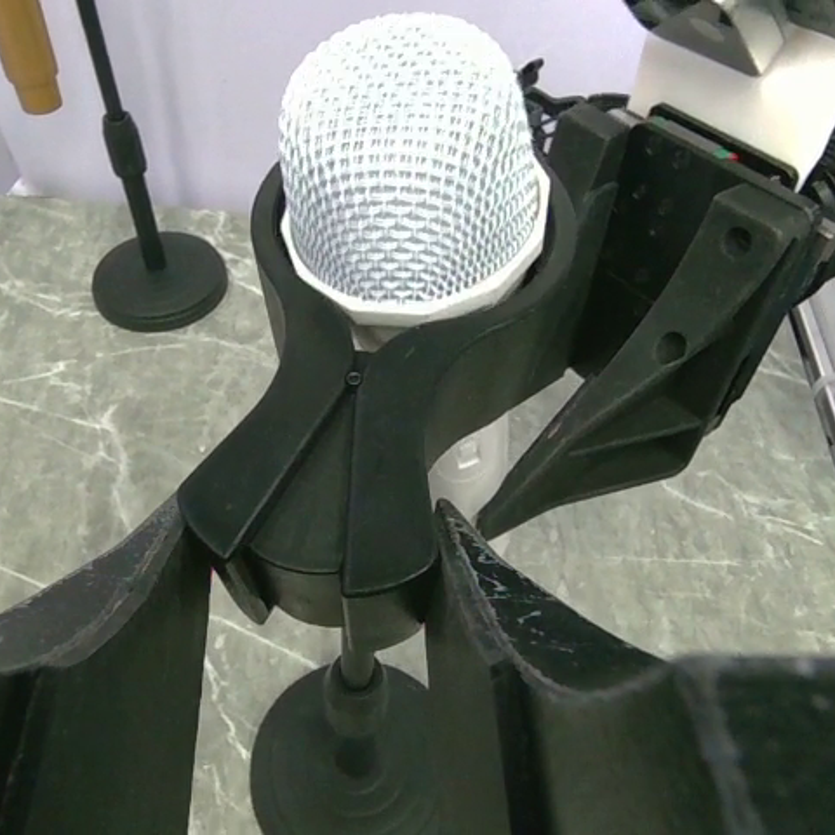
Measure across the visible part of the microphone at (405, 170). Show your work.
Real size ≈ 4.6 cm
Edge pixels: (282, 218), (527, 124)
Size in pixels = √((527 - 282)² + (218 - 124)²) = 262 px
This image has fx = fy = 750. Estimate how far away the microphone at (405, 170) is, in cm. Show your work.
Depth = focal length × real size / size in pixels = 750 × 4.6 / 262 = 13.2 cm
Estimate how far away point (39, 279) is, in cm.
63.0
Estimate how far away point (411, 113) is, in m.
0.122
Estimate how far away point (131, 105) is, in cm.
66.3
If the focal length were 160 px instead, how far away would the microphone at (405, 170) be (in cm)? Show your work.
Depth = focal length × real size / size in pixels = 160 × 4.6 / 262 = 2.8 cm
